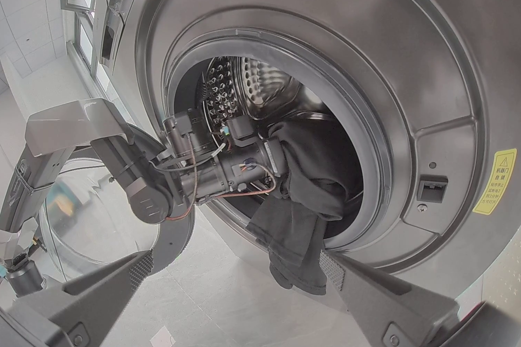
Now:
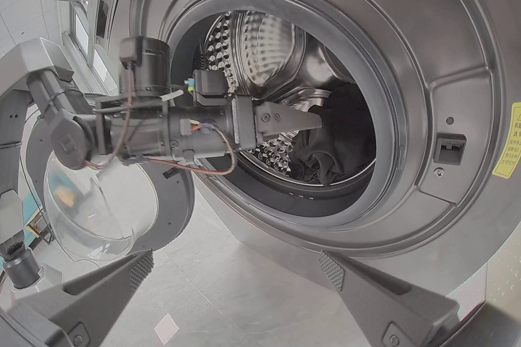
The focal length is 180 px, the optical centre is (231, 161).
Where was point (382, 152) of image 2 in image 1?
[369, 190]
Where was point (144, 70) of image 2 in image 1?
moved
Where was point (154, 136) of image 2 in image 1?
moved
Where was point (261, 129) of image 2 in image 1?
moved
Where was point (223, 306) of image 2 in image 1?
[221, 320]
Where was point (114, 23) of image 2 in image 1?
[120, 49]
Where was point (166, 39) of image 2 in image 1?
[170, 72]
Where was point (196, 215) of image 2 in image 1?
[196, 230]
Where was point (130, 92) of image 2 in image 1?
moved
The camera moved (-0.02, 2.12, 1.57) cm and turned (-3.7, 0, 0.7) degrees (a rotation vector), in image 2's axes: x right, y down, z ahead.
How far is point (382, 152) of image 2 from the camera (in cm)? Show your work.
Match in image 1: (369, 190)
Lens distortion: too large to triangulate
Estimated depth ≈ 11.2 cm
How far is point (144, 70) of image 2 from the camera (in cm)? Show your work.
Match in image 1: it moved, so can't triangulate
Estimated depth ≈ 14.5 cm
